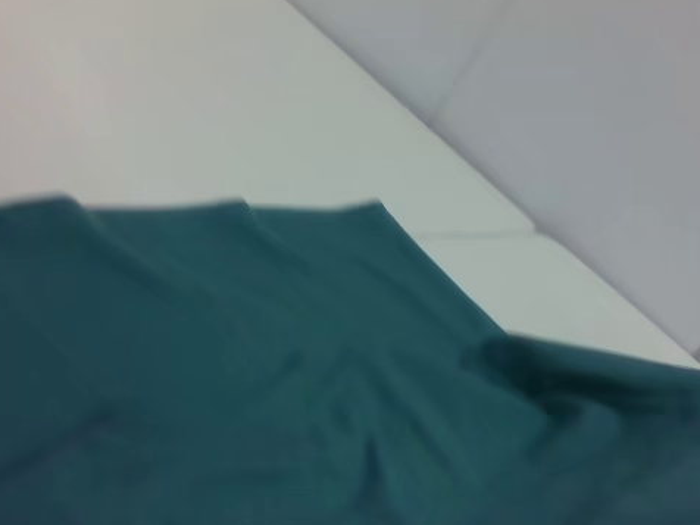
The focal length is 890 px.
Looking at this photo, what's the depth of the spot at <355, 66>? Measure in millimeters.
About 1074 millimeters.
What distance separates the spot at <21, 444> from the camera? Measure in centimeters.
About 35.2 centimeters.
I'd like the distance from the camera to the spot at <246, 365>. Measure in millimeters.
About 477 millimeters.
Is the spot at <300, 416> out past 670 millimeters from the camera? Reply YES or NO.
NO.
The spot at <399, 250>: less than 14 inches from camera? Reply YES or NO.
NO.
